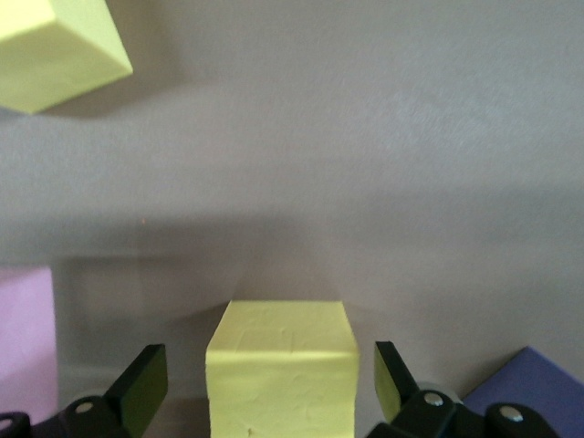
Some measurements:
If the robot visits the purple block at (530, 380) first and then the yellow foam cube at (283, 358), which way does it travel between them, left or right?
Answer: left
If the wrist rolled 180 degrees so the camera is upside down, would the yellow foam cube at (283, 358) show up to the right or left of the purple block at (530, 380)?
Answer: right
